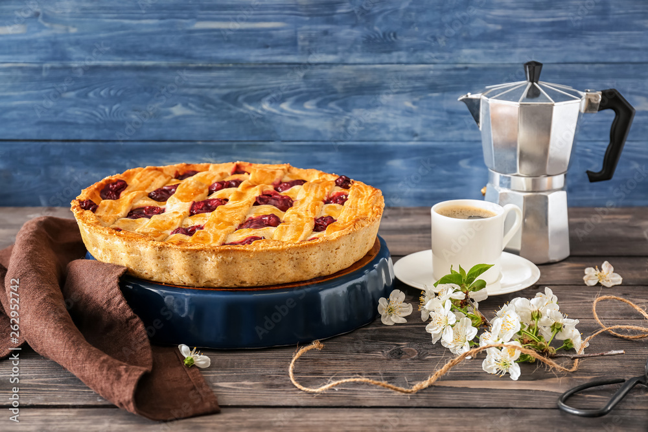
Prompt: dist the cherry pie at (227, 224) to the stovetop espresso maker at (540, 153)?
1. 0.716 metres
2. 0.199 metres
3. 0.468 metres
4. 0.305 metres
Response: 4.

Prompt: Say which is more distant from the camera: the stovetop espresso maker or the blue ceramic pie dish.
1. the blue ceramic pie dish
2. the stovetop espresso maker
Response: 2.

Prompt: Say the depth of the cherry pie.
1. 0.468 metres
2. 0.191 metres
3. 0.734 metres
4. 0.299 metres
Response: 3.

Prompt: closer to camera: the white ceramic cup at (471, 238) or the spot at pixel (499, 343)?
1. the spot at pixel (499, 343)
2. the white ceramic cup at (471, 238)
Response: 1.

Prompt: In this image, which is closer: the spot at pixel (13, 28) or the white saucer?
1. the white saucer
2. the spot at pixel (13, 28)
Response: 1.

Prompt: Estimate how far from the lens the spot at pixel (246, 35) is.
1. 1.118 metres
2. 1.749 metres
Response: 1.

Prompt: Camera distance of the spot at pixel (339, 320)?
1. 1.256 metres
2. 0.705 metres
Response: 2.

